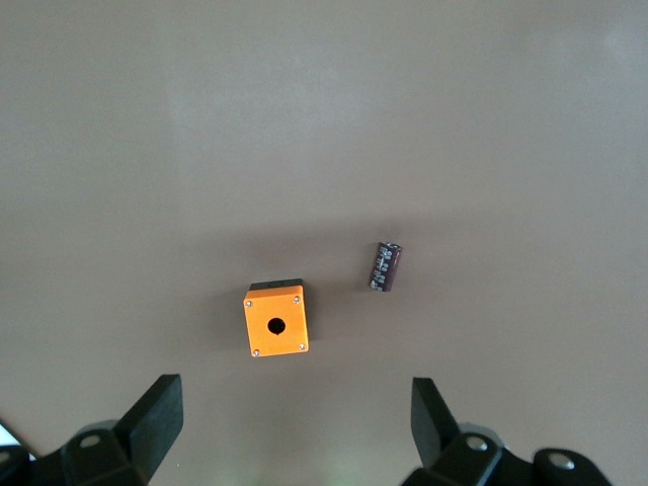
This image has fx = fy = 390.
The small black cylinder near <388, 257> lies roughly 36 cm from the fingertips.
